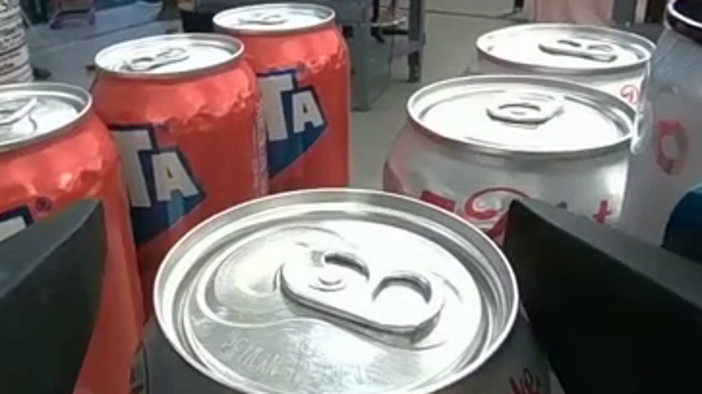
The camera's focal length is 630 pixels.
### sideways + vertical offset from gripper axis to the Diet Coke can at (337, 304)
1 millimetre to the right, 4 millimetres down

